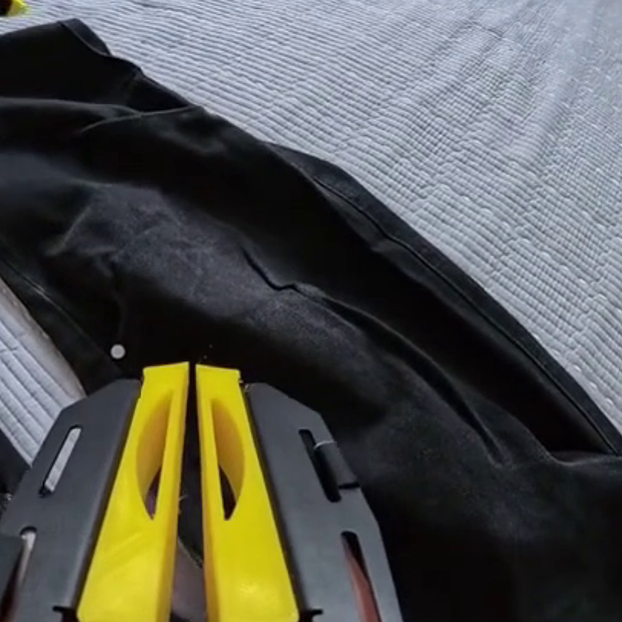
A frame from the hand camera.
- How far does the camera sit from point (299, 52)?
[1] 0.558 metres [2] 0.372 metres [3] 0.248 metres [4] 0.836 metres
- 2
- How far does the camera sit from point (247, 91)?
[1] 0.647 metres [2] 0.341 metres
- 2
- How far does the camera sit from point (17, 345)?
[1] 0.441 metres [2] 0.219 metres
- 2
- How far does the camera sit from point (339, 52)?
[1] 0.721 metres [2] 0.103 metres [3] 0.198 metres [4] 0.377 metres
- 4
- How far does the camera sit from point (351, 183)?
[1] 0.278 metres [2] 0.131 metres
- 1
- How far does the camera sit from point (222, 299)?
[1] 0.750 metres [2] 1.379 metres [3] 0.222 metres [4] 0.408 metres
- 3
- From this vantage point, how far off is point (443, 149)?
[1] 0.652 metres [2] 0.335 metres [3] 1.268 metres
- 2
